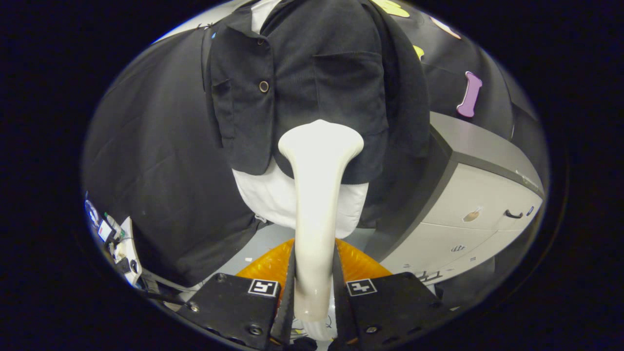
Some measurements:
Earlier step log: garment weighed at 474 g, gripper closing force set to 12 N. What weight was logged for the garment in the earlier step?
474 g
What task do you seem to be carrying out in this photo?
Handling a garment with a white tool
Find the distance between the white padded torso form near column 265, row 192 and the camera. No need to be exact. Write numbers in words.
thirty-six centimetres
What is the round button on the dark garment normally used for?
Fastening the garment
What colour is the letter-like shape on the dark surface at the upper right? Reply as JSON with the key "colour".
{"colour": "purple"}
